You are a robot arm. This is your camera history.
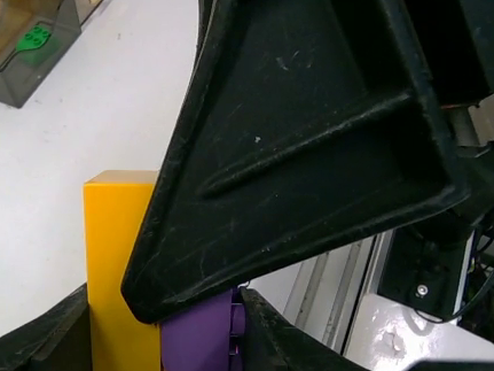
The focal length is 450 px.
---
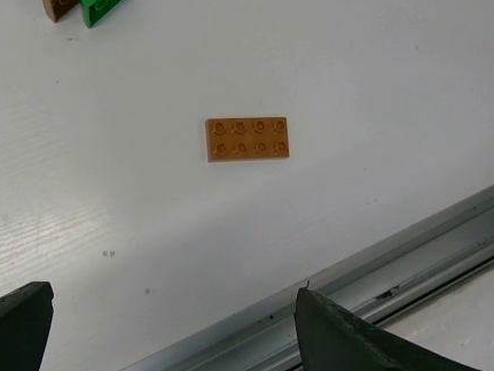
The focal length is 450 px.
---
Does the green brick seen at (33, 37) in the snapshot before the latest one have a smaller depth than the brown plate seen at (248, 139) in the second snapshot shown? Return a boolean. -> false
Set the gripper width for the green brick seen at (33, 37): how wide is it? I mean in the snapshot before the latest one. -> 1.5 inches
